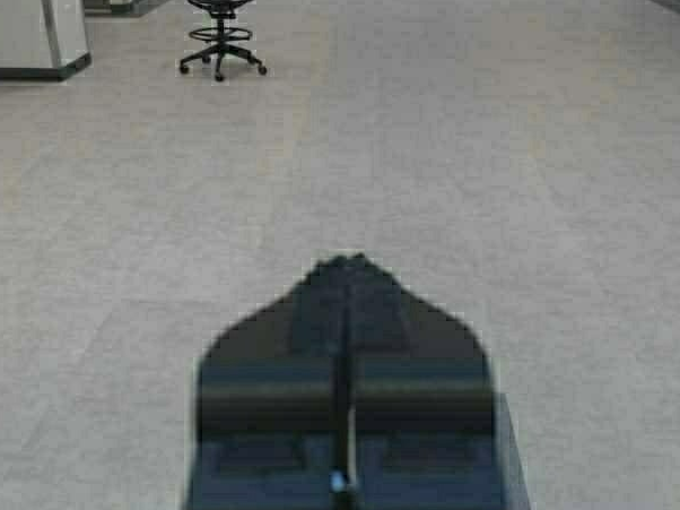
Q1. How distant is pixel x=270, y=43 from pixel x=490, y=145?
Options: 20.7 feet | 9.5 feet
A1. 9.5 feet

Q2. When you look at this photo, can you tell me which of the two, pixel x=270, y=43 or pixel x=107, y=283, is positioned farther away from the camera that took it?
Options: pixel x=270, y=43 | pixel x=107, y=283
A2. pixel x=270, y=43

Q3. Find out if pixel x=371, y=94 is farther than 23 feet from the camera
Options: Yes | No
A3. No

